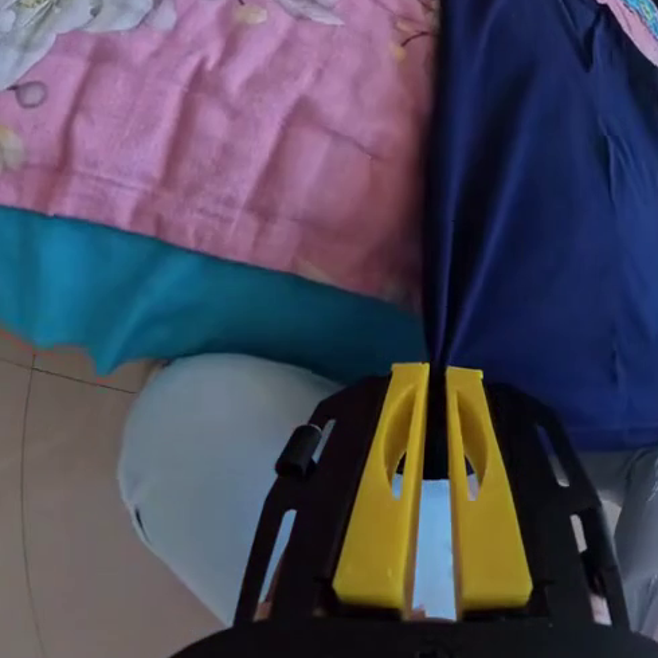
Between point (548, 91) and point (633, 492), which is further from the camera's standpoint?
point (633, 492)

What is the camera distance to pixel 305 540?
2.70 inches

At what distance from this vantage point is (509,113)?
0.822 feet

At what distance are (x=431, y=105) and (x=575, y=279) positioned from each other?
178mm

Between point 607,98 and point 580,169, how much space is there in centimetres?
16.4

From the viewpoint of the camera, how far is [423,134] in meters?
0.22

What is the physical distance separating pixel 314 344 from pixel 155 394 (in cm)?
10.2

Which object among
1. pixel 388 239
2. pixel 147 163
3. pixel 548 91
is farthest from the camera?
pixel 548 91

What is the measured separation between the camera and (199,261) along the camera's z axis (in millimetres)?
201

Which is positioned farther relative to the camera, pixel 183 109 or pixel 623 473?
pixel 623 473

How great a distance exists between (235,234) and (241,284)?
0.03 m

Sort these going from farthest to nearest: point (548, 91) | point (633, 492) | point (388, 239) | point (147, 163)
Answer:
point (633, 492), point (548, 91), point (388, 239), point (147, 163)

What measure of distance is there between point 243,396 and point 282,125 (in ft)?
0.49

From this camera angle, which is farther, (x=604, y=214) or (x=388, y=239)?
(x=604, y=214)

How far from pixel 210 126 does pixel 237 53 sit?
1.98 inches

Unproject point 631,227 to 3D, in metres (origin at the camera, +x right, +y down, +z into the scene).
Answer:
(0.308, -0.118, 0.304)

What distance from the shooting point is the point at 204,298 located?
21.5 centimetres

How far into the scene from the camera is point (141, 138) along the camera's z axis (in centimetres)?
17.6

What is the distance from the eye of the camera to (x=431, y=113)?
228 mm

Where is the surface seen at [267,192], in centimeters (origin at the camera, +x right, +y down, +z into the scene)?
(-3.5, -7.1, 19.8)

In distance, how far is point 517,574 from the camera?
2.05 inches

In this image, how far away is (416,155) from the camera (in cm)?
22.1

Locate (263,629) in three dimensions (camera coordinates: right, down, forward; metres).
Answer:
(-0.014, 0.047, 0.050)
